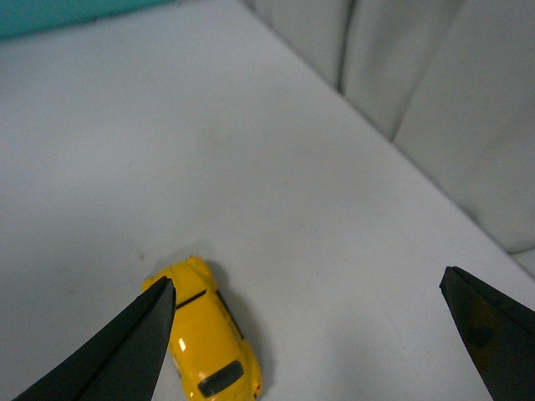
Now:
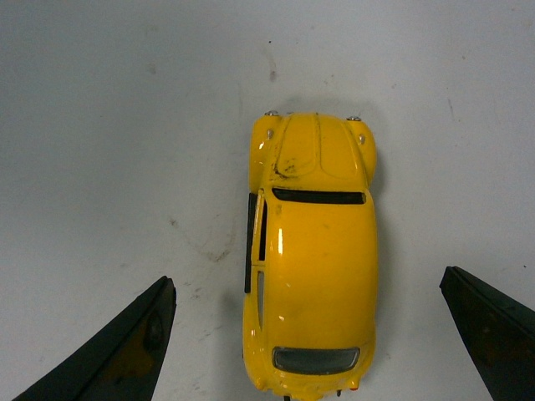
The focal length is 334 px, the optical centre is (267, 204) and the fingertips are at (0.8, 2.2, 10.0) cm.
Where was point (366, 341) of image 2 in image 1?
[240, 354]
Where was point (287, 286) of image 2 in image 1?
[184, 347]
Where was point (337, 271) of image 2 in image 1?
[206, 331]
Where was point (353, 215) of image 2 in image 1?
[201, 302]
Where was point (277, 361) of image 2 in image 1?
[205, 392]
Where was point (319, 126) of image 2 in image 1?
[172, 271]
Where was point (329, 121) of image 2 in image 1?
[177, 265]
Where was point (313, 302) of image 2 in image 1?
[202, 352]
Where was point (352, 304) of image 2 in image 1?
[221, 341]
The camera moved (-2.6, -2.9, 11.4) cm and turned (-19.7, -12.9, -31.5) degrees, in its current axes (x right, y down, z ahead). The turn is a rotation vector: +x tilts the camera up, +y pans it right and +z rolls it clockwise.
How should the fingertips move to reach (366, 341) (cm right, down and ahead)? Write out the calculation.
In image 1: (240, 354)
Lens distortion: small
With the camera's turn undone = (240, 354) rotated by (19.7, 12.9, 31.5) degrees = (273, 221)
Shift in y = 221 − 341 = -120 px
Pixels from centre = 221 − 204 = 17 px
Depth = (focal length × move down − pixels from centre × move ahead) ÷ shift = (334 × (-2.9) − 17 × 11.4) ÷ (-120) = (-968.6 − 193.8) ÷ (-120) = -1162.4 ÷ (-120) = 9.7 cm
Right of the camera = (x − centre x) × depth ÷ focal length = (366 − 267) × 9.7 ÷ 334 = 2.9 cm
Down from the camera = (y − centre y) × depth ÷ focal length = (341 − 204) × 9.7 ÷ 334 = 4.0 cm
Offset = (right, down, depth) − fingertips = (2.9, 4.0, 9.7) − (0.8, 2.2, 10.0) = (2.1, 1.8, -0.3) cm
Between the fingers? maybe
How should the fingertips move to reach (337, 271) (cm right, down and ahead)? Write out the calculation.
In image 1: (206, 331)
Lens distortion: small
With the camera's turn undone = (206, 331) rotated by (19.7, 12.9, 31.5) degrees = (257, 187)
Shift in y = 187 − 271 = -84 px
Pixels from centre = 187 − 204 = -17 px
Depth = (focal length × move down − pixels from centre × move ahead) ÷ shift = (334 × (-2.9) − (-17) × 11.4) ÷ (-84) = (-968.6 − (-193.8)) ÷ (-84) = -774.8 ÷ (-84) = 9.2 cm
Right of the camera = (x − centre x) × depth ÷ focal length = (337 − 267) × 9.2 ÷ 334 = 1.9 cm
Down from the camera = (y − centre y) × depth ÷ focal length = (271 − 204) × 9.2 ÷ 334 = 1.8 cm
Offset = (right, down, depth) − fingertips = (1.9, 1.8, 9.2) − (0.8, 2.2, 10.0) = (1.1, -0.4, -0.8) cm
Between the fingers? yes
